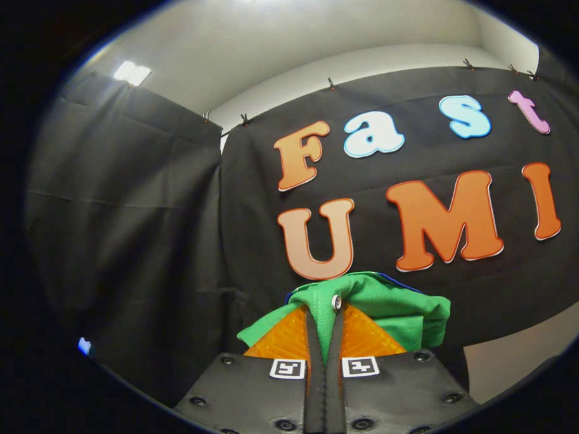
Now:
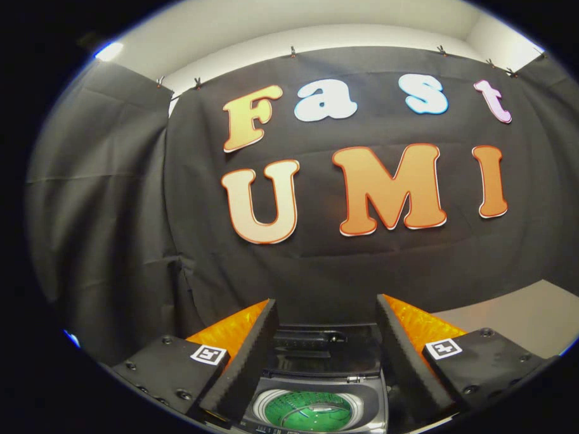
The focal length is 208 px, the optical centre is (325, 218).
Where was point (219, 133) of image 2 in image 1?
[271, 171]
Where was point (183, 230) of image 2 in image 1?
[239, 264]
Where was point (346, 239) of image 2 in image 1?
[403, 275]
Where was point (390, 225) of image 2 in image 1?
[447, 259]
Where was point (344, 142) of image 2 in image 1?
[396, 176]
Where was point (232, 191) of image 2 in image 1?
[288, 229]
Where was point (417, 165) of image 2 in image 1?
[471, 193]
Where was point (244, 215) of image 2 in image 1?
[300, 253]
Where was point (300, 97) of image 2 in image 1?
[347, 133]
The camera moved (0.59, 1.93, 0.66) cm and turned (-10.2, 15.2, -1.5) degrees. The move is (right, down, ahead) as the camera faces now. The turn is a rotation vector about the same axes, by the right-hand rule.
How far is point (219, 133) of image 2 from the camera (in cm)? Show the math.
In image 1: (271, 171)
Lens distortion: too large to triangulate
Depth: about 81.9 cm
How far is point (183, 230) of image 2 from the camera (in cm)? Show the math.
In image 1: (239, 264)
Lens distortion: too large to triangulate
Depth: about 73.9 cm
